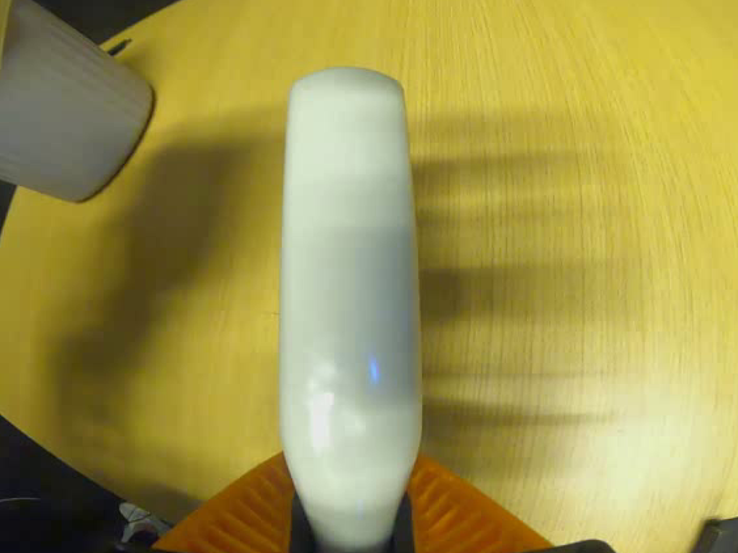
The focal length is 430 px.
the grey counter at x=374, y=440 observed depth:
not in this picture
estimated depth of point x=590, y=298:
20.3 cm
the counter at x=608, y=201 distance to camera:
20.9 cm
